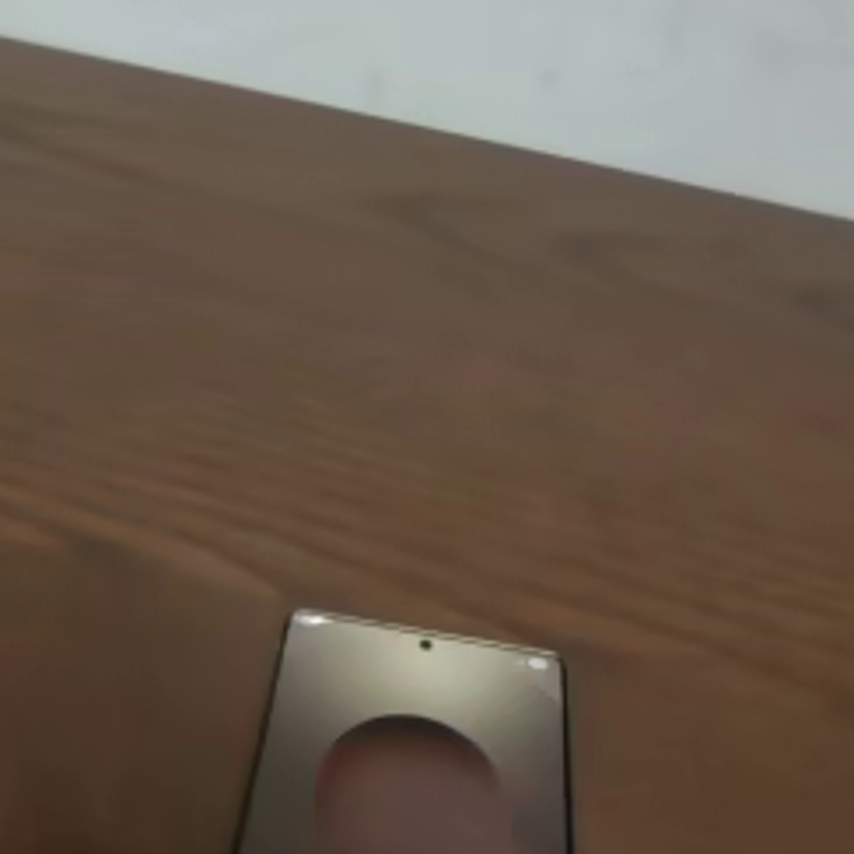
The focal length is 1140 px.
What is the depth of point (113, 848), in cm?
25.1
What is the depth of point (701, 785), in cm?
29.4
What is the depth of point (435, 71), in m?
0.61
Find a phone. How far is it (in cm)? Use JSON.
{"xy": [404, 838], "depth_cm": 26.6}
